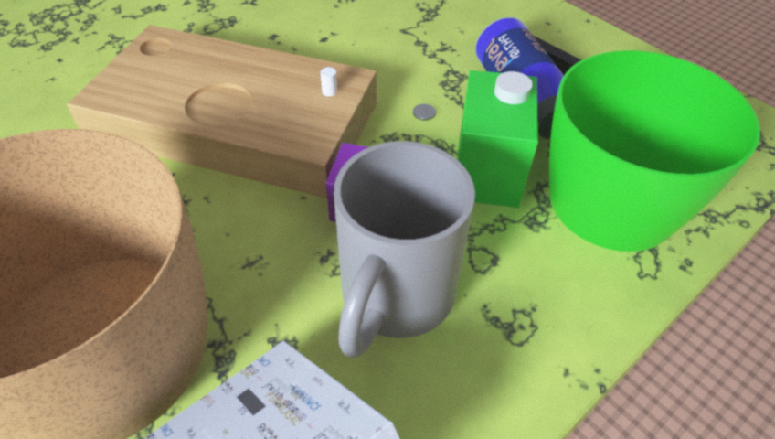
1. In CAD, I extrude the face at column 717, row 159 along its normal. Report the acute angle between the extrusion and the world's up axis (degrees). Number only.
81
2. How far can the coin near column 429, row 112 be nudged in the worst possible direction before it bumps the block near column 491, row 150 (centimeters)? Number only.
2.8
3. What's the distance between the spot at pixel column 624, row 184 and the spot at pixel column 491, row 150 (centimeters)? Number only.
8.1
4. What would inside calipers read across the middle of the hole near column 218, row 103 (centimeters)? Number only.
4.6
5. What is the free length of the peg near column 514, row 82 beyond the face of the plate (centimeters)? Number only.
0.8
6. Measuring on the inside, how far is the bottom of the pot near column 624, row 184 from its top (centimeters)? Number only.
8.0
